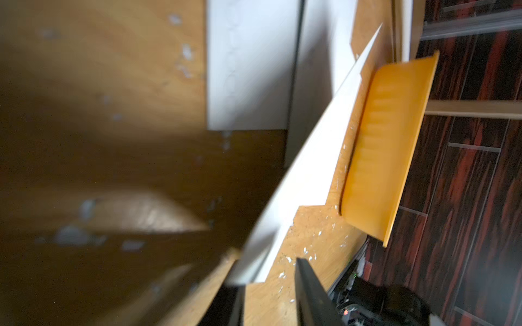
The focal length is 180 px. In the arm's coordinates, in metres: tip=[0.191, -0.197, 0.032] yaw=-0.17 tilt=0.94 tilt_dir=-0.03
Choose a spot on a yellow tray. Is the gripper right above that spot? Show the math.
Yellow tray: pixel (401, 83)
Going straight down, the gripper lands at: (236, 248)
Offset right in the picture ≈ 0.234 m
Offset up in the picture ≈ 0.091 m
Picture right, in the arm's axes = (cos(yaw), sin(yaw)) = (cos(-0.17), sin(-0.17)) = (0.986, -0.169)
Picture up, in the arm's axes = (-sin(yaw), cos(yaw)) = (0.169, 0.986)
Move = offset right * picture right + offset up * picture up = 0.234 * (0.986, -0.169) + 0.091 * (0.169, 0.986) = (0.246, 0.050) m
New position = tip + move = (0.191, -0.197) + (0.246, 0.050) = (0.437, -0.147) m
Distance to move = sqrt(0.246^2 + 0.050^2) = 0.251 m
Lined up (within 0.02 m)? 0.251 >= 0.02, so no
